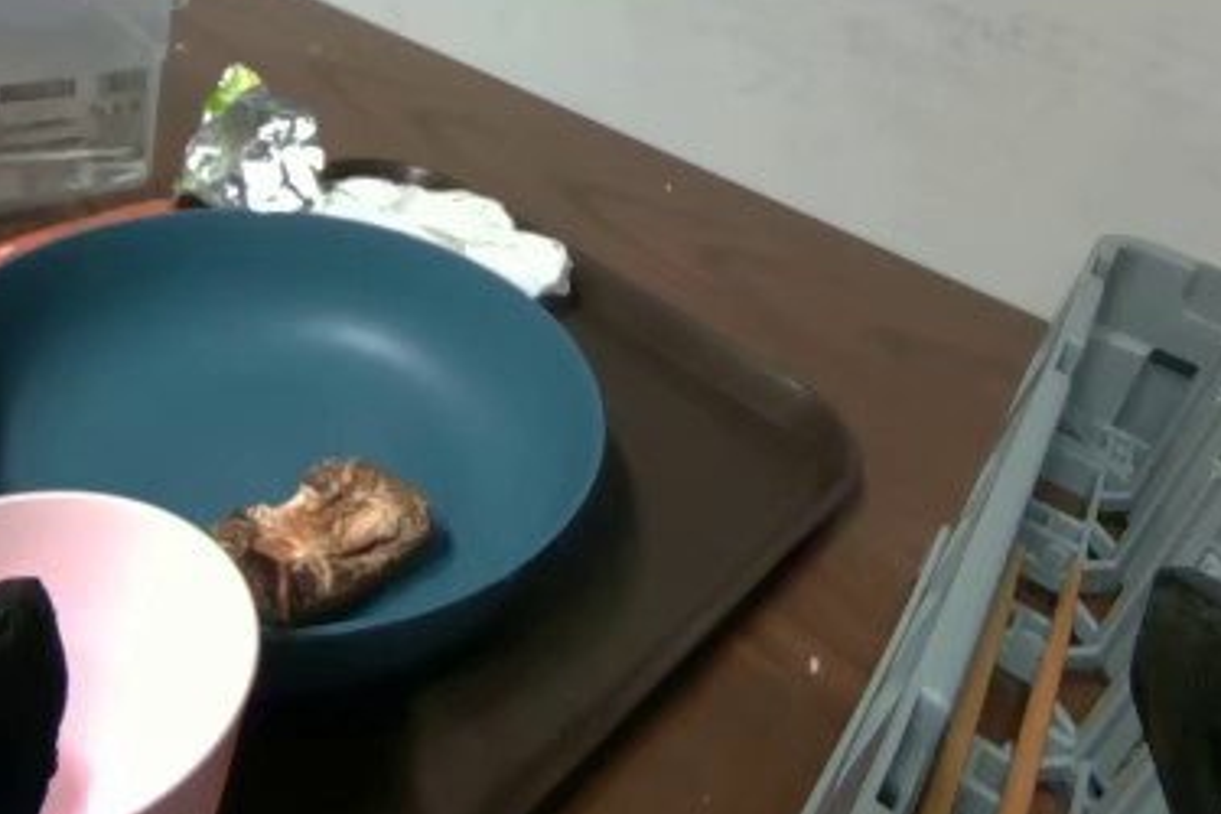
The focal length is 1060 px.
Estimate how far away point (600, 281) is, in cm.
50.0
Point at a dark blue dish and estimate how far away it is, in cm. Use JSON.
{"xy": [200, 350], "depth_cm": 38.2}
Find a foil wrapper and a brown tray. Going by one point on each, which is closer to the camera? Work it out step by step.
Foil wrapper: pixel (252, 157), depth ≈ 47.0 cm
Brown tray: pixel (389, 776), depth ≈ 26.6 cm
Compare the depths: 26.6 < 47.0
Closer: brown tray
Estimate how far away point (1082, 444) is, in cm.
45.2
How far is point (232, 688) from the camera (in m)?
0.187
